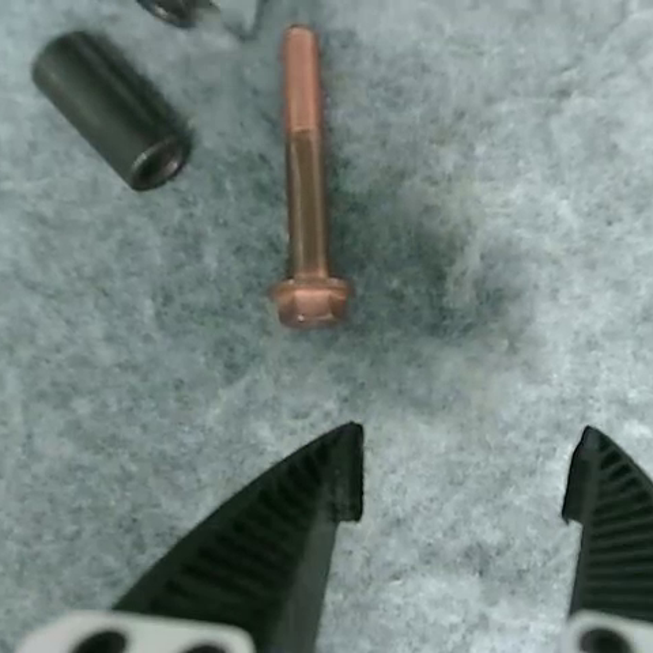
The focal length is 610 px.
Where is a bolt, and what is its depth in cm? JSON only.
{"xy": [302, 178], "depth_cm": 14.7}
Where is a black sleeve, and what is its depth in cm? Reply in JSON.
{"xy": [110, 89], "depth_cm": 14.2}
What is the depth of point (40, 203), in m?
0.148
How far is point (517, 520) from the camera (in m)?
0.156
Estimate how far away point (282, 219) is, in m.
0.153
